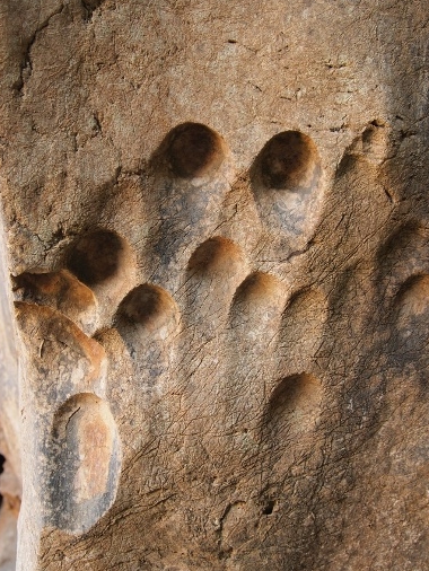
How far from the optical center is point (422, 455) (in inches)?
44.5

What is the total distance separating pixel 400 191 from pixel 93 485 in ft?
1.84

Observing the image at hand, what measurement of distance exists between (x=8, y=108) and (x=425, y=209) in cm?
53

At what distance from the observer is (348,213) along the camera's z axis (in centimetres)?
101

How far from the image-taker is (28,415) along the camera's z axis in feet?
3.76

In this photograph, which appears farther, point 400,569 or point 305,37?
point 400,569

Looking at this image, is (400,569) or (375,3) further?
(400,569)

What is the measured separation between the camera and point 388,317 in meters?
1.09

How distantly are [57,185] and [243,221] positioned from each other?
0.23 meters

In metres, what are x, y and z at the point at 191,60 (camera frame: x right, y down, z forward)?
(-0.03, -0.27, 0.97)

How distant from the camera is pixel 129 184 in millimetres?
997

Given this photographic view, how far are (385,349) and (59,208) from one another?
0.47 metres

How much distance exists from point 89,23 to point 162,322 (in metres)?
0.38

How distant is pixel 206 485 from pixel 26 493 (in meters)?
0.26

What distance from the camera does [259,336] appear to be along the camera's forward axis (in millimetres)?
1065

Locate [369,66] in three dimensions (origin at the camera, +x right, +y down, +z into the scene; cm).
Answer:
(18, -26, 95)

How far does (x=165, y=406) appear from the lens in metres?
1.07

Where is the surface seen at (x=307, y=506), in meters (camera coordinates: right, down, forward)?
(0.13, 0.31, 1.13)

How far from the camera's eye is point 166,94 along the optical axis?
3.18ft

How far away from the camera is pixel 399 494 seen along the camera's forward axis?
1.14 meters
